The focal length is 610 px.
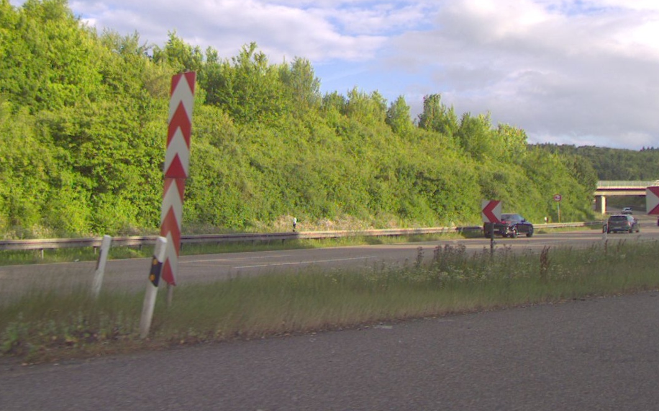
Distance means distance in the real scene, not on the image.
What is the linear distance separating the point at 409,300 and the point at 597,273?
4.64m

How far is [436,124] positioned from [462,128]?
3692mm

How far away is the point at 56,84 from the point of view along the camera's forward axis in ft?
109

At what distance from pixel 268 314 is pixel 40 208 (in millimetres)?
22372

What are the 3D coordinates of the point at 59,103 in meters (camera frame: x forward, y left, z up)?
(32.42, 15.03, 5.50)

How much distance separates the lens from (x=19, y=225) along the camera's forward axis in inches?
914

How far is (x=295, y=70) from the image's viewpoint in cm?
5500

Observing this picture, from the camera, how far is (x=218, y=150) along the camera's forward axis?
111ft

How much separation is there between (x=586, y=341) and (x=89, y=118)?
79.8 ft

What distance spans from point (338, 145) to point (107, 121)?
25.8 metres

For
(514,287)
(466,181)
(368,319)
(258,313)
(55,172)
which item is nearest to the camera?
(258,313)

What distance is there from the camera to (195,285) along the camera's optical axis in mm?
8161

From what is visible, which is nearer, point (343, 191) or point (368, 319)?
point (368, 319)

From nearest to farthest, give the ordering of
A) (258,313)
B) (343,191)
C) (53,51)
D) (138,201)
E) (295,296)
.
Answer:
1. (258,313)
2. (295,296)
3. (138,201)
4. (53,51)
5. (343,191)

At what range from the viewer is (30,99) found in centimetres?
3204

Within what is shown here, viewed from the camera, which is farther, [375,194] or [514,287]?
[375,194]

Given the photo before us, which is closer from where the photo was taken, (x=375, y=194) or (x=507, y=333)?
(x=507, y=333)

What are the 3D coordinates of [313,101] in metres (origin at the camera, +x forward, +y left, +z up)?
(55.28, 1.49, 8.97)

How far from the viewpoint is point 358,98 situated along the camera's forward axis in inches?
2420

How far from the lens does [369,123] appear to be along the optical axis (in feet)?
202

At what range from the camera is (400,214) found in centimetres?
4557

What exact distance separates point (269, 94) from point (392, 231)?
17057mm

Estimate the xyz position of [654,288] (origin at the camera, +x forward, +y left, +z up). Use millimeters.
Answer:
(10666, -5154, -1279)
